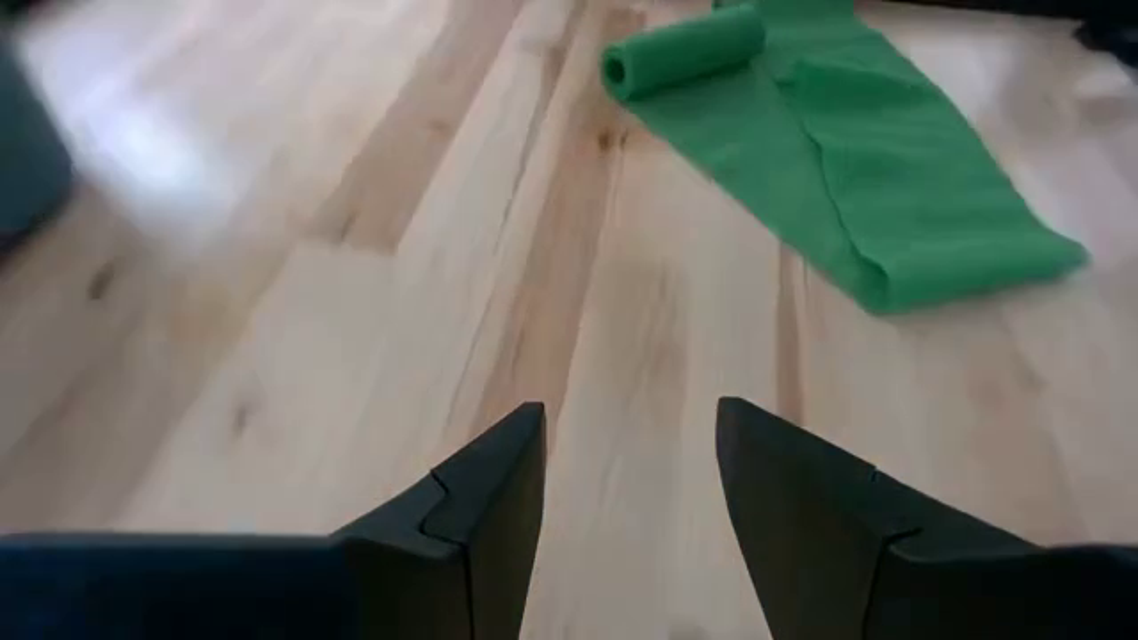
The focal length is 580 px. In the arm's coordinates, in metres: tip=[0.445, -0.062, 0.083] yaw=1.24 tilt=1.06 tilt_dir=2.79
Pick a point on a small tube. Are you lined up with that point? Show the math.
Small tube: at (685, 52)
Spot straight below the gripper: (594, 572)
Gap right in the image ≈ 0.055 m
Gap up in the image ≈ 0.274 m
Image right, in the arm's axes = (cos(yaw), sin(yaw)) = (cos(1.24), sin(1.24)) = (0.325, 0.946)
Image up, in the arm's axes = (-sin(yaw), cos(yaw)) = (-0.946, 0.325)
Move = gap right * image right + gap up * image up = 0.055 * (0.325, 0.946) + 0.274 * (-0.946, 0.325) = (-0.241, 0.141) m
Target = tip + move = (0.445, -0.062) + (-0.241, 0.141) = (0.204, 0.079) m
Length of the move = sqrt((-0.241)^2 + 0.141^2) = 0.279 m
Lined up (within 0.02 m)? 0.279 >= 0.02, so no
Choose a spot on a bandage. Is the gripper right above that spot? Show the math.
Bandage: at (889, 178)
Spot straight below the gripper: (594, 572)
Gap right in the image ≈ 0.154 m
Gap up in the image ≈ 0.191 m
Image right, in the arm's axes = (cos(yaw), sin(yaw)) = (cos(1.24), sin(1.24)) = (0.325, 0.946)
Image up, in the arm's axes = (-sin(yaw), cos(yaw)) = (-0.946, 0.325)
Move = gap right * image right + gap up * image up = 0.154 * (0.325, 0.946) + 0.191 * (-0.946, 0.325) = (-0.131, 0.208) m
Target = tip + move = (0.445, -0.062) + (-0.131, 0.208) = (0.314, 0.146) m
Length of the move = sqrt((-0.131)^2 + 0.208^2) = 0.246 m
Lined up (within 0.02 m)? 0.246 >= 0.02, so no
